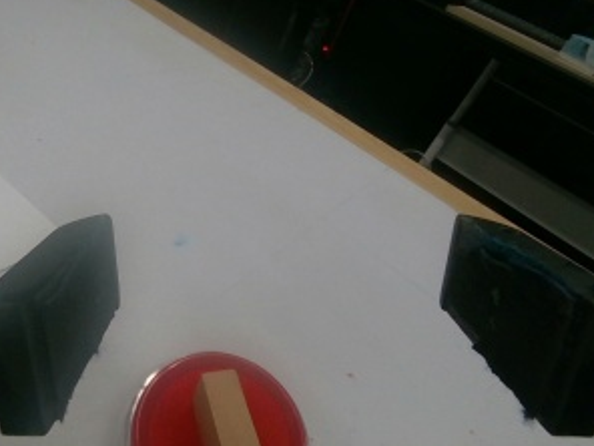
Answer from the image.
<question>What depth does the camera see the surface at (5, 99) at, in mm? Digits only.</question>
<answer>313</answer>
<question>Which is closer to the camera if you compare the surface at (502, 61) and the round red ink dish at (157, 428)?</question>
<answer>round red ink dish at (157, 428)</answer>
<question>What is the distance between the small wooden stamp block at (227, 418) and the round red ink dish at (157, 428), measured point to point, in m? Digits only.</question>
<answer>0.035</answer>
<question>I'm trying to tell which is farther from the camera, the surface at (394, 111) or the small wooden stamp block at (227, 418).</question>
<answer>surface at (394, 111)</answer>
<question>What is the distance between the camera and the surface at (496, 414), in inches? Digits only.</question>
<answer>10.8</answer>
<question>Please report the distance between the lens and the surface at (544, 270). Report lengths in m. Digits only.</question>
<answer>0.077</answer>
